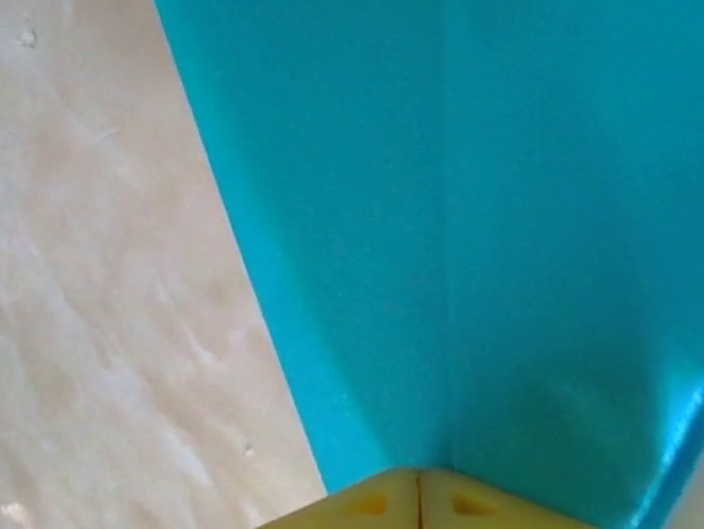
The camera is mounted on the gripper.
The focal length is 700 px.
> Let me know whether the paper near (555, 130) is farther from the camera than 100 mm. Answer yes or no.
no
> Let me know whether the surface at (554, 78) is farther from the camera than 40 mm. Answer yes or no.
yes
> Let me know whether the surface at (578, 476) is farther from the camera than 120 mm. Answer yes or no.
no
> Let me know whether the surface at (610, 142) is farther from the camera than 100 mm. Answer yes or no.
no
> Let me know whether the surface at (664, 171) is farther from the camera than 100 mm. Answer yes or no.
no
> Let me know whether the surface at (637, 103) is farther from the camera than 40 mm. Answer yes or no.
yes
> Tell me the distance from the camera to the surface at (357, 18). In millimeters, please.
89 mm
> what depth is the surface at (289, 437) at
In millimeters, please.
113 mm
